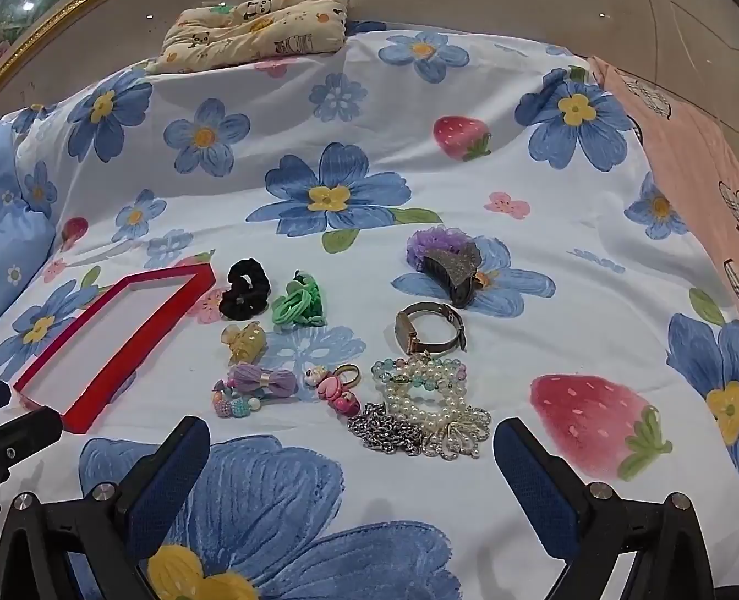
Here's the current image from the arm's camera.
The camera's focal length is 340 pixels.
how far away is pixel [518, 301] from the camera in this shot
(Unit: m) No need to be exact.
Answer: roughly 0.32 metres
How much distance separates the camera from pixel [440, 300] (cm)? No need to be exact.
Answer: roughly 34 centimetres
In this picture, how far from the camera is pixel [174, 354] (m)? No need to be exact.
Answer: roughly 0.31 metres
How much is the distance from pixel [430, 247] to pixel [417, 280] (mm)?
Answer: roughly 48 millimetres
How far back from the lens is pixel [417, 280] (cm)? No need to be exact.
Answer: roughly 38 centimetres
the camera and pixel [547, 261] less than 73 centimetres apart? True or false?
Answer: true
